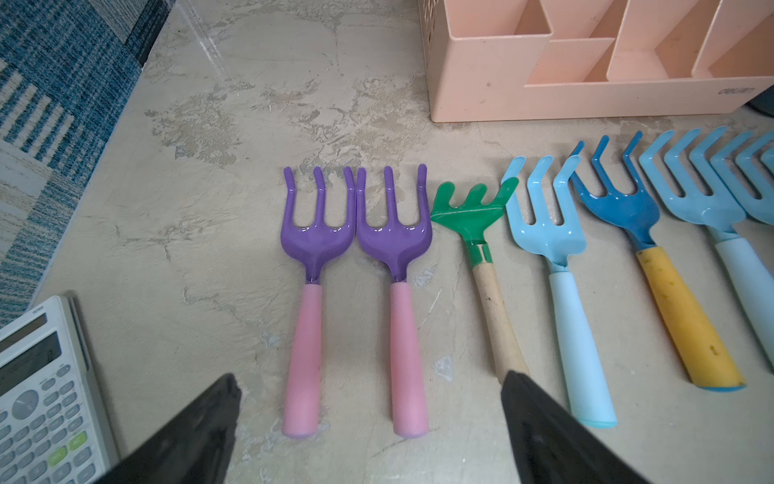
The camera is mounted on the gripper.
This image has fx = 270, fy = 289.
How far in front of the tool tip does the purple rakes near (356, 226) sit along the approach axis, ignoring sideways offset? The approach-axis offset between the TCP and the purple rakes near (356, 226) is 7.0 inches.
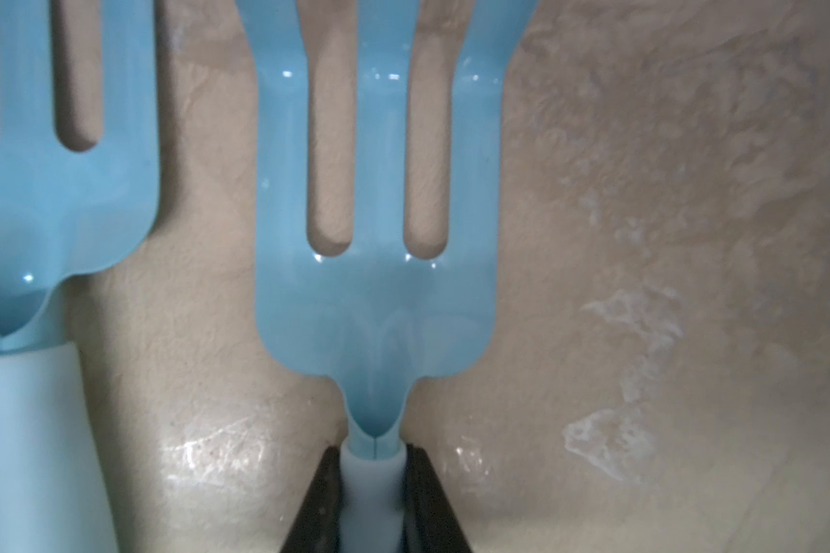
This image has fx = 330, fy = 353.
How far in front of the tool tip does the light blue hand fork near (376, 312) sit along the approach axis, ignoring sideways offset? The approach-axis offset between the TCP and the light blue hand fork near (376, 312) is 0.7 inches.
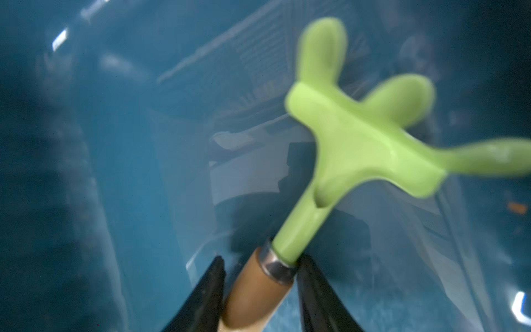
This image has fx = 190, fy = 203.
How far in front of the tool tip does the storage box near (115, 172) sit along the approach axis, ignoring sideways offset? The approach-axis offset between the TCP and the storage box near (115, 172) is 1.4 inches.
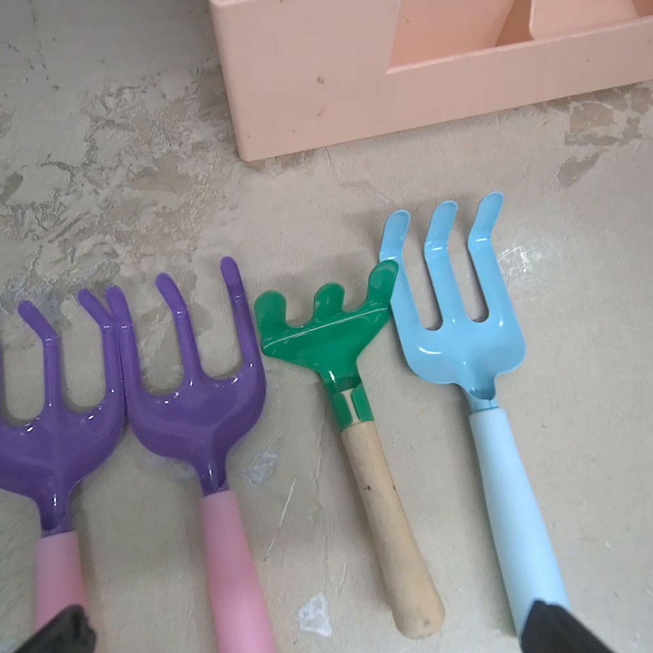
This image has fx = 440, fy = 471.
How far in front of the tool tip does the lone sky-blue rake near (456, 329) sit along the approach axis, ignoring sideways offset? The approach-axis offset between the TCP and the lone sky-blue rake near (456, 329) is 6.3 inches.
